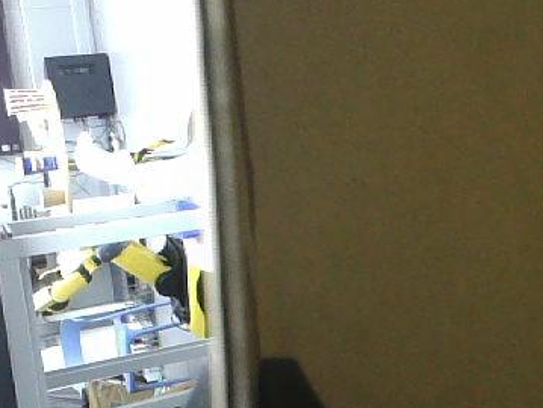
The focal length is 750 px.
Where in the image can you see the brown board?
(462, 120)

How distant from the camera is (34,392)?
1.650m

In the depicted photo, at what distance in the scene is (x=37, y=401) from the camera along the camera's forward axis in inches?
65.05

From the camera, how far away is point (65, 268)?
10.883 ft

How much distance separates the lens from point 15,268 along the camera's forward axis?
1.625m

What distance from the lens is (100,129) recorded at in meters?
5.061

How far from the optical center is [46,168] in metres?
3.641

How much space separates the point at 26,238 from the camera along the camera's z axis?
1639 mm

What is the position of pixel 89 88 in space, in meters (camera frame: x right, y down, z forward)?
(-1.229, -0.785, 5.044)

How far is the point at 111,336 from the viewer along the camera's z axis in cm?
465.7
